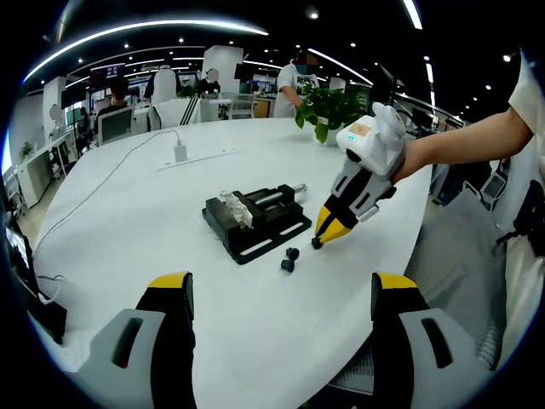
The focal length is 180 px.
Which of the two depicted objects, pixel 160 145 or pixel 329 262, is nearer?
pixel 329 262

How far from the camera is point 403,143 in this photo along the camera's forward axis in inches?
6.42

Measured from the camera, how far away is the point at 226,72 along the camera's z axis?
13.529ft

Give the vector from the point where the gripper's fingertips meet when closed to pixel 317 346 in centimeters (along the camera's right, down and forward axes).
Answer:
(3.8, 10.0, 2.6)

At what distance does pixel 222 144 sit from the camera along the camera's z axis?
64.6cm

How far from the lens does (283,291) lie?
0.201 meters

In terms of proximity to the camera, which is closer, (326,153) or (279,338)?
(279,338)

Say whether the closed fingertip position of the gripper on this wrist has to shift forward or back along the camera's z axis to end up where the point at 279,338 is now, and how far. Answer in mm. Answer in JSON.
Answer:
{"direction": "forward", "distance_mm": 33}

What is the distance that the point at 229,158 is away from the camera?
1.749 ft

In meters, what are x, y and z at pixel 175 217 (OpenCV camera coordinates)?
(-0.185, 0.035, 0.285)

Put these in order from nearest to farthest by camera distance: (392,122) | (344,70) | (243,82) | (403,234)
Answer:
(392,122) → (403,234) → (243,82) → (344,70)

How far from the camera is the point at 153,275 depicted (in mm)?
182

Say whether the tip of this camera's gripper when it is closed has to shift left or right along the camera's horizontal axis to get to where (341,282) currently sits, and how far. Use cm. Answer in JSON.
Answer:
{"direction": "right", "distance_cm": 8.2}

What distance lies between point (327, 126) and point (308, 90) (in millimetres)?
199

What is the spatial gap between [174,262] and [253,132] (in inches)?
30.35

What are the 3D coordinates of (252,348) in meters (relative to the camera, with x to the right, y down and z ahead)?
(-0.027, 0.153, 0.136)

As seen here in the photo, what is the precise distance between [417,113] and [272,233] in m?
5.243

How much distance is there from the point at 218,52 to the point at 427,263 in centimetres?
592.7

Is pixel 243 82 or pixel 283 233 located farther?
pixel 243 82

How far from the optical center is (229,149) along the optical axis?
60.2 centimetres

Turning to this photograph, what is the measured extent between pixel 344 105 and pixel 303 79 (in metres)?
1.105

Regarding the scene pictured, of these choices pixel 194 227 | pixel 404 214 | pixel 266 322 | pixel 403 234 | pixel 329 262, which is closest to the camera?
pixel 266 322

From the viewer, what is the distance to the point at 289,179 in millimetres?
456

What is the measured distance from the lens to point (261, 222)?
0.260m

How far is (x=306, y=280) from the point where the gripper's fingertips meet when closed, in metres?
0.119

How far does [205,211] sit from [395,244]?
14.14 inches

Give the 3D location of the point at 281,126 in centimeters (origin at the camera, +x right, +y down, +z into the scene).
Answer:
(1.8, -44.7, 106.2)
